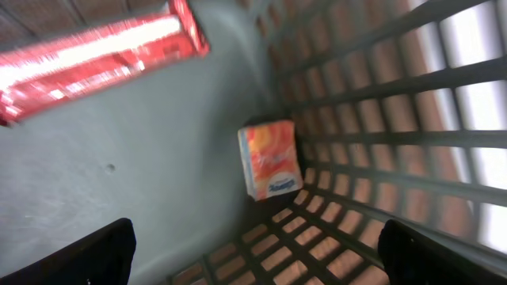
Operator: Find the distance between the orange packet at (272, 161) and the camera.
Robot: around 26.0 centimetres
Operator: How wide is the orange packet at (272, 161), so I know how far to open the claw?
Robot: around 5.6 centimetres
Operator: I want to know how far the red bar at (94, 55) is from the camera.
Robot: around 20.6 centimetres
